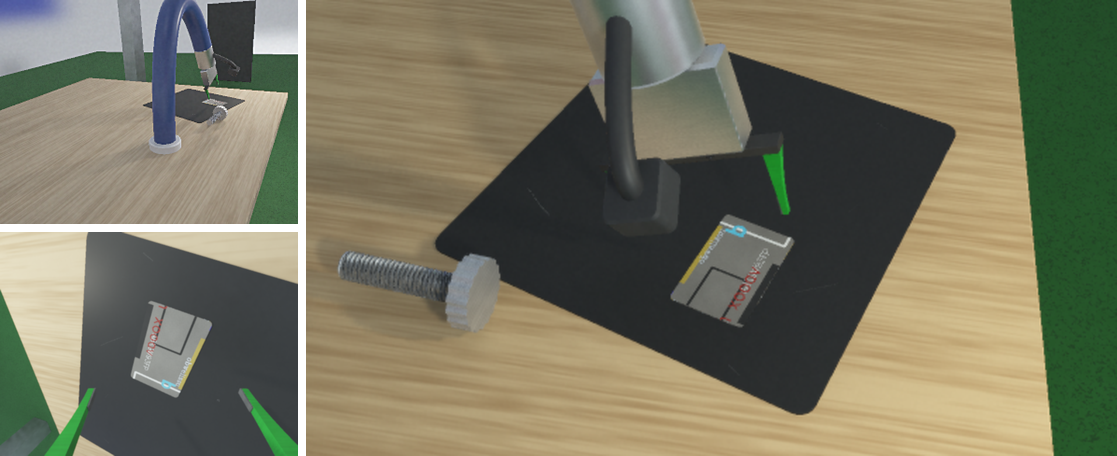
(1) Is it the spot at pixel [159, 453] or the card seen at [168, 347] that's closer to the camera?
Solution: the card seen at [168, 347]
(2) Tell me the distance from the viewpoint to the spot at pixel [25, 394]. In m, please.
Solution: 1.591 metres
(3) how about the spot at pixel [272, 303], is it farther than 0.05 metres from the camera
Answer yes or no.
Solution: yes
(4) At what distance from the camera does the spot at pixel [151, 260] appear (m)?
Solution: 0.122 metres
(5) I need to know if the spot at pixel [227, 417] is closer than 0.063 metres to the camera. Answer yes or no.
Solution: no
